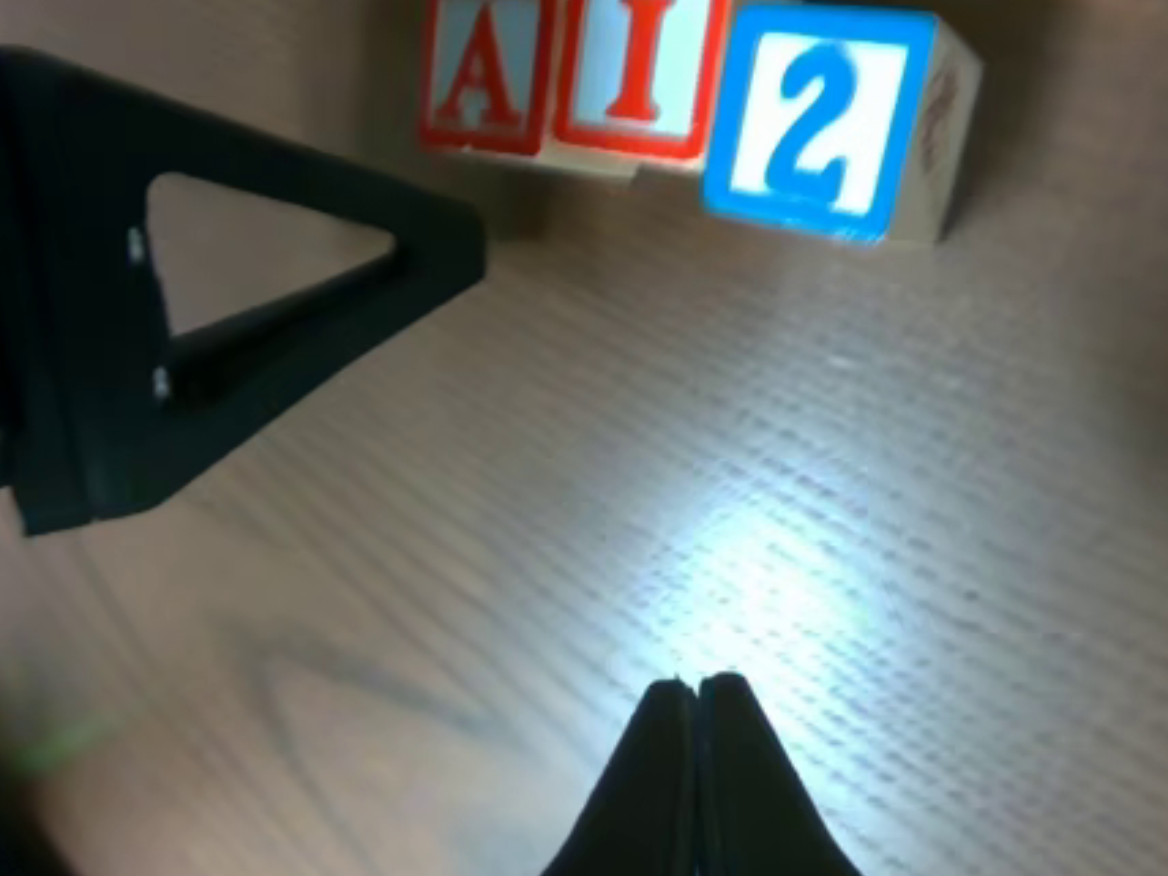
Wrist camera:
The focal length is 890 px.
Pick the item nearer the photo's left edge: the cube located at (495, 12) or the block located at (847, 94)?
the cube
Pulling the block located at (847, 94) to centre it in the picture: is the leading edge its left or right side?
left
